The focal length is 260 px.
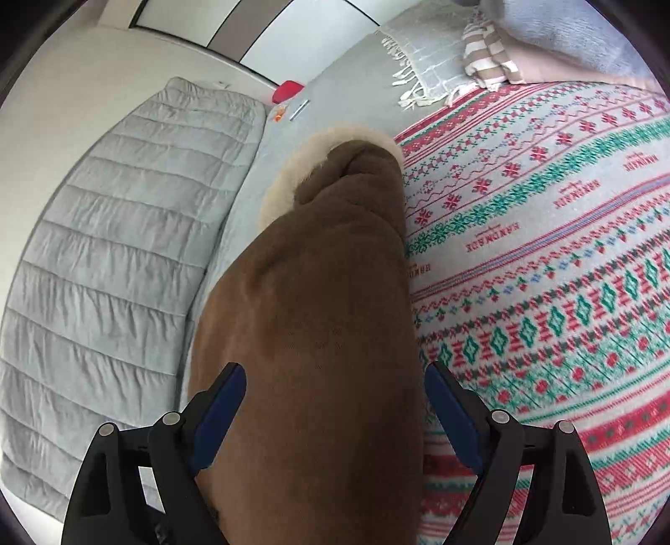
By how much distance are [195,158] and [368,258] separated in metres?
0.848

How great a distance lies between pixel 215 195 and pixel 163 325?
1.351 feet

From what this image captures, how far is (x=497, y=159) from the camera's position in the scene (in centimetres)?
14.6

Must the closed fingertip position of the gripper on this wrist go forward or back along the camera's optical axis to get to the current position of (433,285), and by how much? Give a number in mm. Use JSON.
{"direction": "forward", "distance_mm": 35}

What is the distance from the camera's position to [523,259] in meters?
0.121

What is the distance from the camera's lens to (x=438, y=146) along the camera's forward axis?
0.194 m

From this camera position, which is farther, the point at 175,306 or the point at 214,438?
the point at 175,306

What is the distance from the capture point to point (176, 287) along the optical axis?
0.549 meters

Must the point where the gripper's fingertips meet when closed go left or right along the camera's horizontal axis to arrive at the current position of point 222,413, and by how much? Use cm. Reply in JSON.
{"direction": "left", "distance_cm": 4.3}

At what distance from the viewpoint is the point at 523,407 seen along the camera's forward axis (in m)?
0.097

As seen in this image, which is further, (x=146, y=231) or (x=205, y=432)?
(x=146, y=231)

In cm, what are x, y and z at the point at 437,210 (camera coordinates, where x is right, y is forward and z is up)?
(7.7, 17.9, 6.5)

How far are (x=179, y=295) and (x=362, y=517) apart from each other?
62.2cm

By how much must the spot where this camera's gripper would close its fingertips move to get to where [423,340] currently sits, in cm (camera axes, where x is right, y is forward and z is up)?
(5.4, 2.9, 0.8)

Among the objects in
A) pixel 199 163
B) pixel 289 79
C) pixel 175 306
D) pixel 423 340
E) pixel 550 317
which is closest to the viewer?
pixel 550 317

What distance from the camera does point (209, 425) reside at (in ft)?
0.231

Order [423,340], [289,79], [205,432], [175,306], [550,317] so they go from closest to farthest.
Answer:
[205,432], [550,317], [423,340], [175,306], [289,79]

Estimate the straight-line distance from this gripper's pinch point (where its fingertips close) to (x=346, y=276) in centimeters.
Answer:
4.7

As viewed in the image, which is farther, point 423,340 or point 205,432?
point 423,340

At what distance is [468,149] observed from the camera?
16.9 centimetres

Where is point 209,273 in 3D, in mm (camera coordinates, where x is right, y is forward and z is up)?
(-318, 587, 54)

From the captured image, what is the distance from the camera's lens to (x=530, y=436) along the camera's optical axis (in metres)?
0.056

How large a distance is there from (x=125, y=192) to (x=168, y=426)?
817 mm

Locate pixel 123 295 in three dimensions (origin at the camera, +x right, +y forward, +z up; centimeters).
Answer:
(-52.3, 47.1, 0.1)

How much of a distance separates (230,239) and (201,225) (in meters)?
0.145

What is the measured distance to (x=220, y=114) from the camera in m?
0.785
